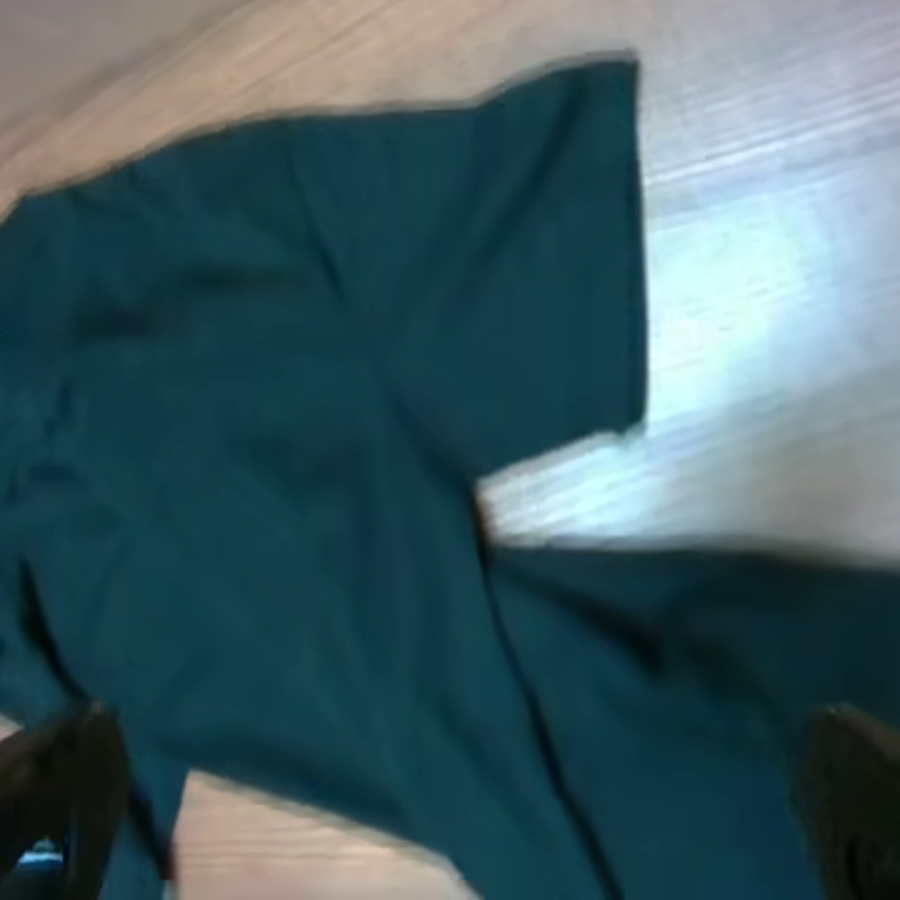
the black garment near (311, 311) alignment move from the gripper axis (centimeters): left by 7, then down by 3
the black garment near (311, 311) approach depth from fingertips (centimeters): 31
